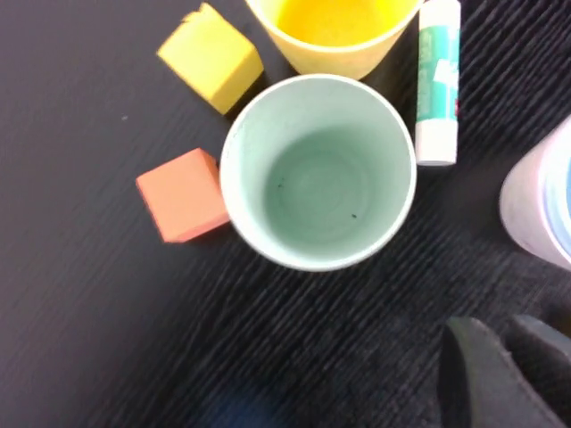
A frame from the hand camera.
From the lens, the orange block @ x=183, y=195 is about 271 millimetres away.
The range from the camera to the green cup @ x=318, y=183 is 283 millimetres.
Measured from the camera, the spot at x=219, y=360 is 310 millimetres away.
